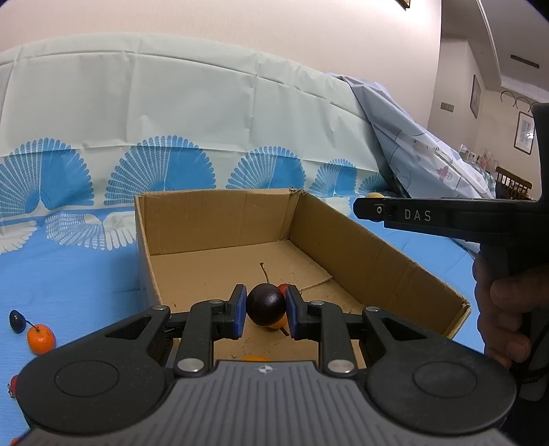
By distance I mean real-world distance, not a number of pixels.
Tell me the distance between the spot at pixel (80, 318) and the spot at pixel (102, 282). 7.5 centimetres
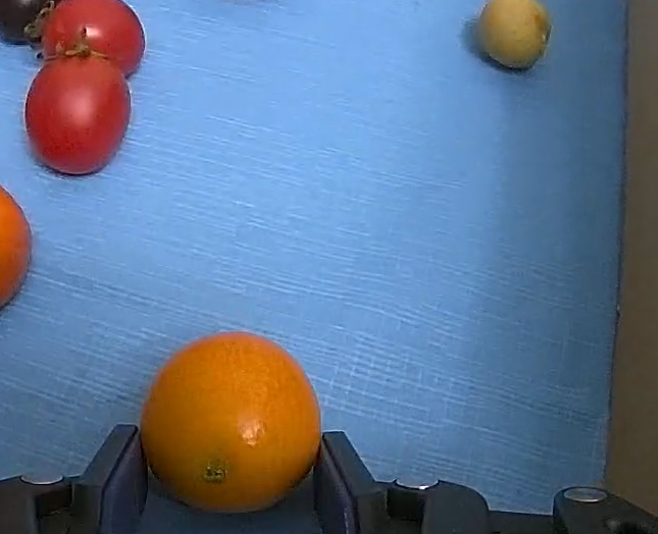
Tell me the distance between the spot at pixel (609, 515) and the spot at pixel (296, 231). 13.7 centimetres
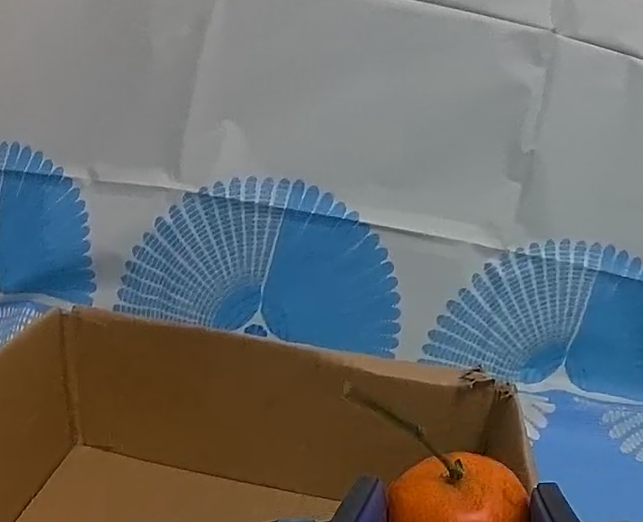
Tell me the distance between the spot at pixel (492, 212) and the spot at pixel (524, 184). 4.1 centimetres
